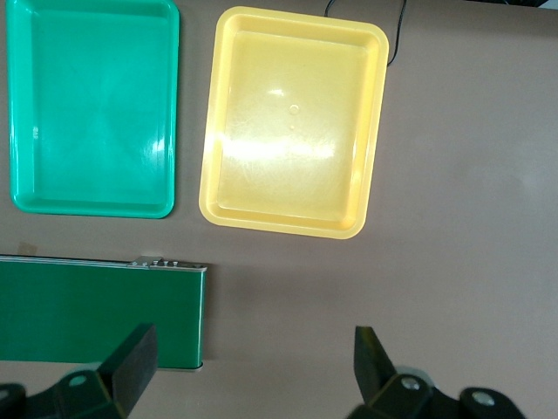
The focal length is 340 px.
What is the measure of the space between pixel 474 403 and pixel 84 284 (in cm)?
52.6

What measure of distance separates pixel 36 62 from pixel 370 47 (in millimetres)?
527

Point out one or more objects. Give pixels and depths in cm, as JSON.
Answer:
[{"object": "long dark-green conveyor belt", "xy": [96, 309], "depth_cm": 49.3}, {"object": "yellow tray", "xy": [291, 121], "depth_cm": 54.5}]

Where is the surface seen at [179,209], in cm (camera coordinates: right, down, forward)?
(-16.8, -0.3, 55.5)

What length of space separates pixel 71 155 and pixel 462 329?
28.45 inches

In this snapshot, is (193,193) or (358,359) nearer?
(358,359)

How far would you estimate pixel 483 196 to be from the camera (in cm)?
56.7

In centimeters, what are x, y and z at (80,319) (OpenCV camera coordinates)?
(-29.6, 16.1, 49.4)

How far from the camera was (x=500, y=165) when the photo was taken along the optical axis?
1.846 ft

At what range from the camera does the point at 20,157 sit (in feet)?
1.717

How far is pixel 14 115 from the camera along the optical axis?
51.2 centimetres

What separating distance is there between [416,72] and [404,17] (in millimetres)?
90

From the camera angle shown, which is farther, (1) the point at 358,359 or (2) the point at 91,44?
(2) the point at 91,44

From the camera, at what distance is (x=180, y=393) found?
1.914ft

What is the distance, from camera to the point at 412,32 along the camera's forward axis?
21.25 inches

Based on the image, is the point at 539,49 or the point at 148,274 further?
the point at 539,49

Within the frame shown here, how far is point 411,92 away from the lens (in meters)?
0.548

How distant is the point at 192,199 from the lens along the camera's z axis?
1.817 ft
